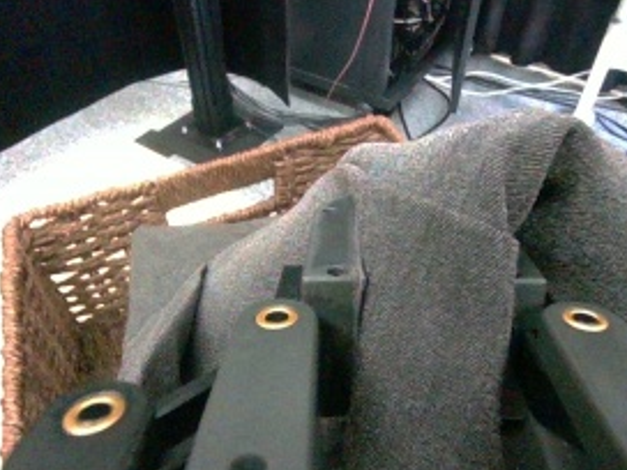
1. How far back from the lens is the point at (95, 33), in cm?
131.4 cm
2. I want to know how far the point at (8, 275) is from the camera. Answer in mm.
276 mm
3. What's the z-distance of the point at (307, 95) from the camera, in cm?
167.8 cm
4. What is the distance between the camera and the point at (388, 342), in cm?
8.1 cm
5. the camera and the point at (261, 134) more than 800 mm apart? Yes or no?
Yes
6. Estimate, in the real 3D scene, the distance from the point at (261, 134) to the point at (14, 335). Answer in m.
1.355 m
